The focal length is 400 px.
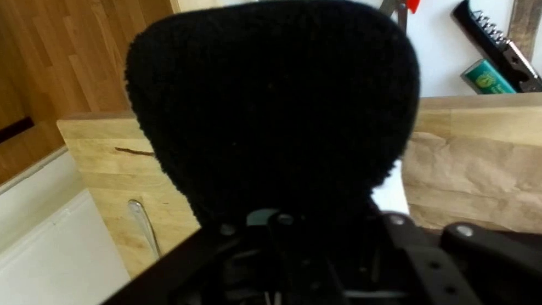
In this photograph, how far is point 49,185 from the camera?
1.77m

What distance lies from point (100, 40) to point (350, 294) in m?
1.71

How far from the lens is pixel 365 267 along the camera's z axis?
0.13 metres

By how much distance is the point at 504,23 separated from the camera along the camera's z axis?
42.3 centimetres

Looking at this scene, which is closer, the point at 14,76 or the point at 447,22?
the point at 447,22

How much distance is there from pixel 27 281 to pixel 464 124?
1862 mm

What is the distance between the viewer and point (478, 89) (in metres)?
0.45

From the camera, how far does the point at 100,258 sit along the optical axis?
1945mm

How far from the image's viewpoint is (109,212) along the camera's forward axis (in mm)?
508

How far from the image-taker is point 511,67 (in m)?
0.43

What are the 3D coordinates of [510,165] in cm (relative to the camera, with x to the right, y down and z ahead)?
(16.5, 1.0, 29.1)

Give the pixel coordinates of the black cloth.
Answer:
(272, 109)

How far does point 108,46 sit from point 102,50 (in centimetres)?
4.4

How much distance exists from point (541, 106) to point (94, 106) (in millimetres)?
1807

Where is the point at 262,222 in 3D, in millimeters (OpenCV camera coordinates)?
(-3, 23, 130)

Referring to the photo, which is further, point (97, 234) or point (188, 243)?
point (97, 234)

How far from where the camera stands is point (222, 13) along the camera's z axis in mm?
96

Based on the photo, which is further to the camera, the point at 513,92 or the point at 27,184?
the point at 27,184
